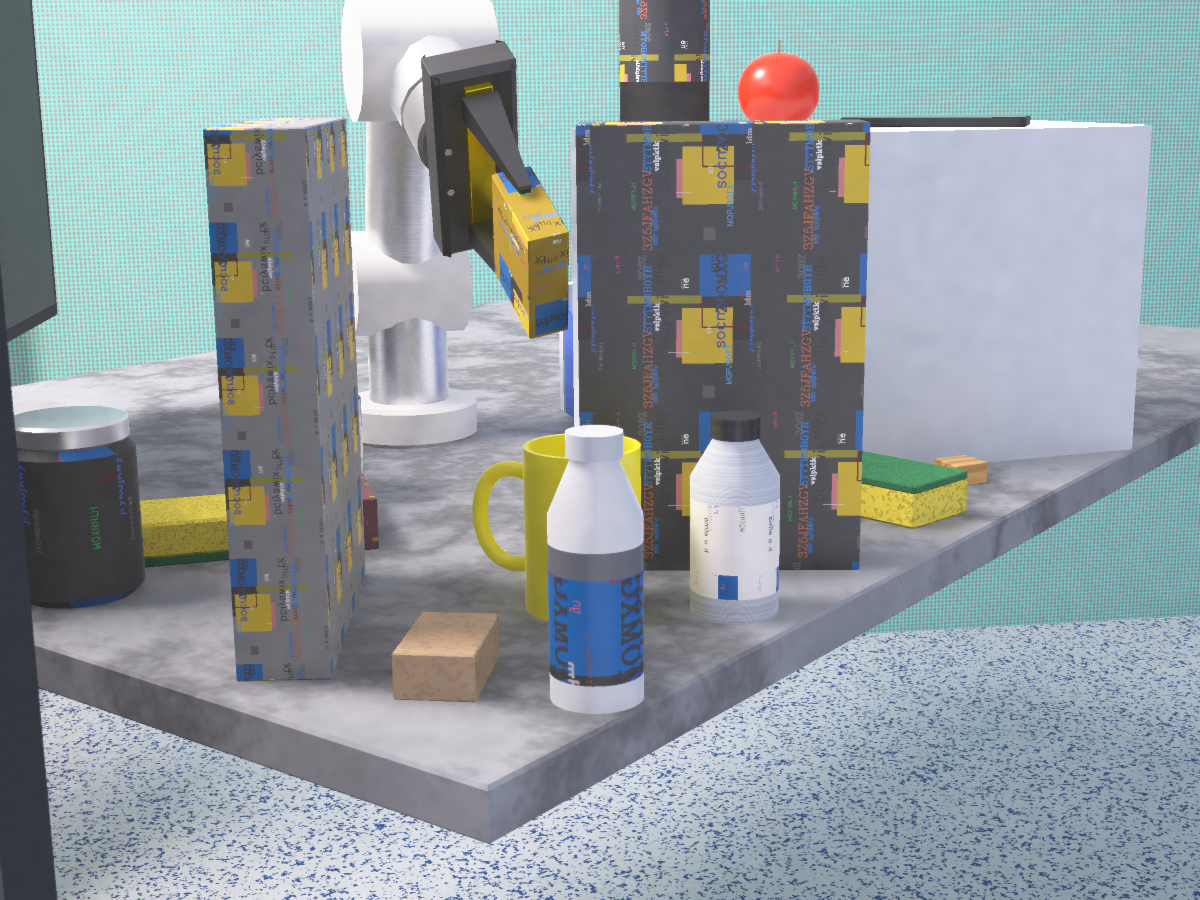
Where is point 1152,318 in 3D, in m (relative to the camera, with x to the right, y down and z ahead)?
(1.201, -0.286, 3.609)

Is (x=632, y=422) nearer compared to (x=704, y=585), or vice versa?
(x=704, y=585)

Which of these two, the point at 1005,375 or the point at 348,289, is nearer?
the point at 348,289

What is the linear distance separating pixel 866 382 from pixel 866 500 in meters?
0.159

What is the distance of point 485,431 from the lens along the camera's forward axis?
154.9 cm

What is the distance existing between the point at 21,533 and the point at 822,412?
0.637 m

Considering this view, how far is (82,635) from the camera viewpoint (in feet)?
3.256

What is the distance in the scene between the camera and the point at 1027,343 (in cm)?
139.5

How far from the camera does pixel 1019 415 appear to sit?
1407mm

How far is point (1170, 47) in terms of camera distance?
3.483 meters

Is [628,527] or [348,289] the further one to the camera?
[348,289]

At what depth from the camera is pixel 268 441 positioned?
884 mm

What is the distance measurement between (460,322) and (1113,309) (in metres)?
0.569

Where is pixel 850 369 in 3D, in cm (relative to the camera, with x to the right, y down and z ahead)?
(16.2, -5.2, 107.6)

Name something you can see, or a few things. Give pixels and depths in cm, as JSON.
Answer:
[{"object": "box", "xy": [287, 389], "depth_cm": 87.9}, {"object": "bottle", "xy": [734, 525], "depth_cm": 98.8}]

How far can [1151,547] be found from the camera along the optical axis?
372.8 cm

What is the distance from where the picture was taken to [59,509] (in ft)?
3.357

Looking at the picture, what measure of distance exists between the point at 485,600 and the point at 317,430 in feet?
0.696
